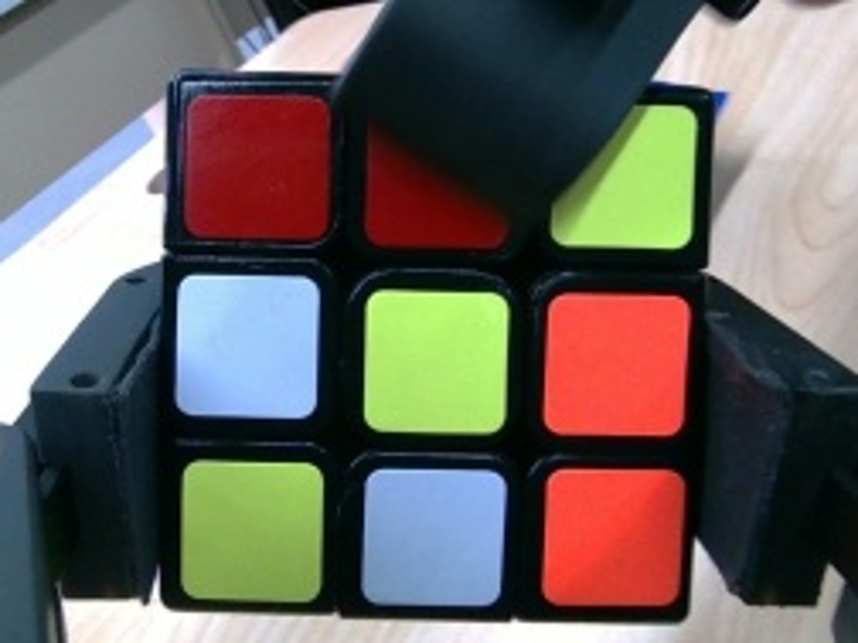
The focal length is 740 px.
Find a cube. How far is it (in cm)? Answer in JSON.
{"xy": [437, 358], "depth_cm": 8.3}
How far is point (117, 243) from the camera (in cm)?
46.5
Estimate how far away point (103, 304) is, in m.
0.091
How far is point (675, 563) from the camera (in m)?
0.084
